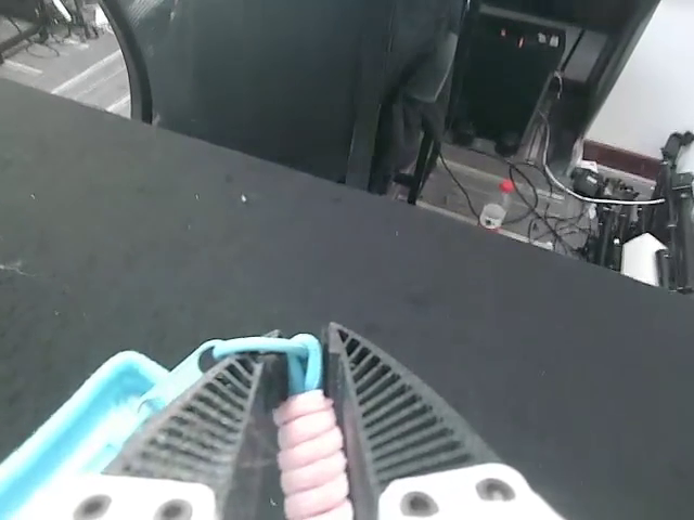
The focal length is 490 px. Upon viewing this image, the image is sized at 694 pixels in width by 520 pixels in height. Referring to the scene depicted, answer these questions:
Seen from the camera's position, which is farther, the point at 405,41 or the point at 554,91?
the point at 554,91

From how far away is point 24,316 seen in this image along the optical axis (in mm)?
343

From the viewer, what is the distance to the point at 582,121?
44.08 inches

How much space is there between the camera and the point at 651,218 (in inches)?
37.82

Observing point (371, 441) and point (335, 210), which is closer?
point (371, 441)

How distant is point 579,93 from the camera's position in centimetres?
107.4

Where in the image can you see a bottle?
(493,207)

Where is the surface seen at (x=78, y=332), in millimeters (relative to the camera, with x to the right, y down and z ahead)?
(-179, 53, 338)

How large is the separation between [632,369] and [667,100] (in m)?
0.950

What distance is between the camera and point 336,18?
23.02 inches

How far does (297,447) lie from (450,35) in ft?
2.482

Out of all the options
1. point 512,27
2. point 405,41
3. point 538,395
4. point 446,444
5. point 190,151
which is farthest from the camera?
point 512,27

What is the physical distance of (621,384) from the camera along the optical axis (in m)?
0.332

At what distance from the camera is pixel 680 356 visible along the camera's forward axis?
34.5cm

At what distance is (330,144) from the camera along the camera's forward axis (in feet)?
2.368

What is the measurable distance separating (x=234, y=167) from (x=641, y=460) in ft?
1.230

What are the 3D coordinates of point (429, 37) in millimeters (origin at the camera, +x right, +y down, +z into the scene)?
(126, -308, 696)

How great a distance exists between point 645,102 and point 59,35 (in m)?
1.813
